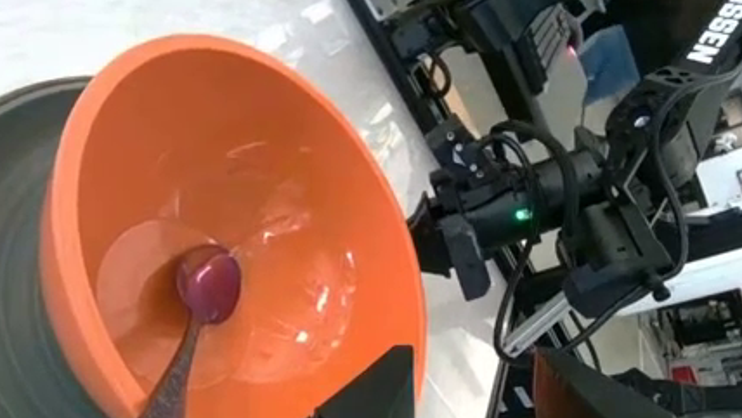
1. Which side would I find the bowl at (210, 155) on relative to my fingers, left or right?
left
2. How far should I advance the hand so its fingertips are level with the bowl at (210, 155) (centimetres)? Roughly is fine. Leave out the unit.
20
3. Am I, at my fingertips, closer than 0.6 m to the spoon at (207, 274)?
Yes
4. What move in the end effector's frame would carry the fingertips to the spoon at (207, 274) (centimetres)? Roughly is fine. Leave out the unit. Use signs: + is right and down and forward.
[-13, 5, 19]
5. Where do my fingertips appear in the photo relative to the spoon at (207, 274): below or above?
Below
